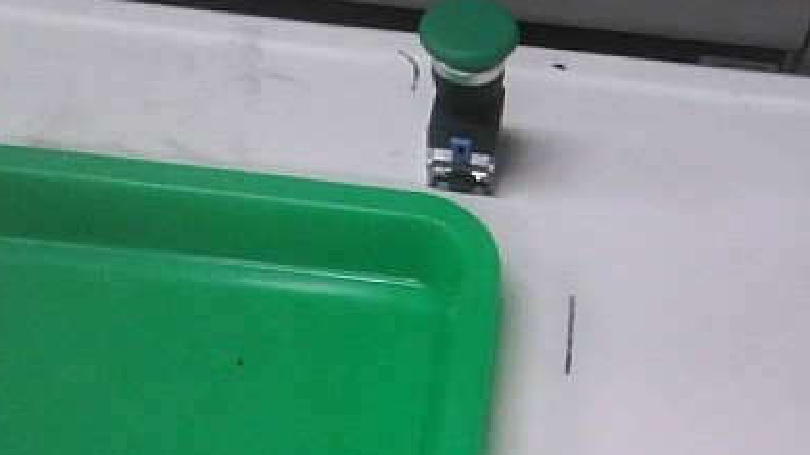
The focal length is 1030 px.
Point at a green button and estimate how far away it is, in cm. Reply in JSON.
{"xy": [468, 32], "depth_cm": 39.3}
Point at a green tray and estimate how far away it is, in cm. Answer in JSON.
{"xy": [184, 393], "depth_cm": 37.8}
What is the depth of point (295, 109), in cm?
46.5
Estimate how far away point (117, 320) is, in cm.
39.2
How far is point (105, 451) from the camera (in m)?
0.362
